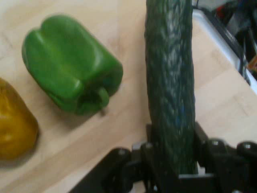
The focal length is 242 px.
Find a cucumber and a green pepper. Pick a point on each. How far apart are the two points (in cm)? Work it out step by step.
Cucumber: pixel (169, 80), depth: about 15.8 cm
Green pepper: pixel (70, 66), depth: about 18.8 cm
Difference in the image plane: about 7.3 cm
Depth difference = 18.8 - 15.8 = 3.0 cm
Total distance = sqrt(difference in the image plane^2 + depth difference^2) = sqrt(7.3^2 + 3.0^2) = 7.9 cm
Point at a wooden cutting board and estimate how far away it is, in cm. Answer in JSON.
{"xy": [125, 125], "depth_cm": 24.1}
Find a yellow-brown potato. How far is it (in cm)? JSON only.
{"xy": [14, 125], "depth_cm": 20.5}
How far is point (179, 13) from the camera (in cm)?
16.0
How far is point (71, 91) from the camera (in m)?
0.183
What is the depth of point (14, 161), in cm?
23.8
